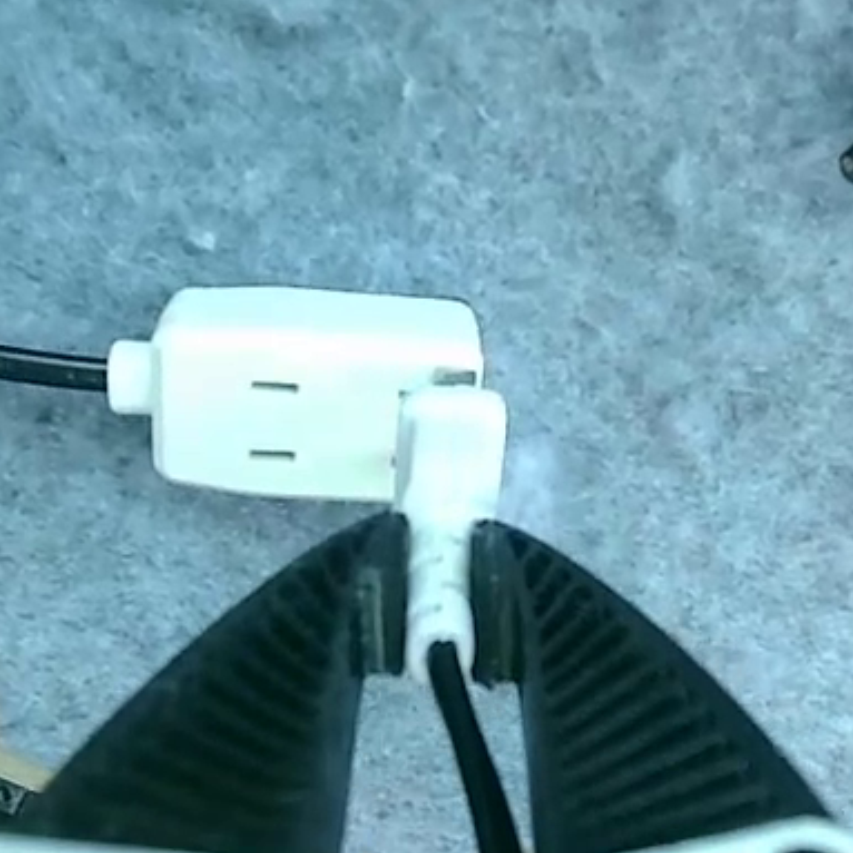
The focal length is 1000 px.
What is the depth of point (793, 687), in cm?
20.3
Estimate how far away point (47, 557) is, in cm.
19.1
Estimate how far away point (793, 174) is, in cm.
15.8
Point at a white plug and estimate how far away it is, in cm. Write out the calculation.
Position in the image: (272, 388)
Endpoints: (285, 494), (301, 288)
Span in pixels = √((301 - 285)² + (494 - 288)²) = 207 px
Physical span ≈ 3.3 cm
Distance = focal length × physical span / span in pixels = 1000 × 3.3 / 207 = 15.9 cm
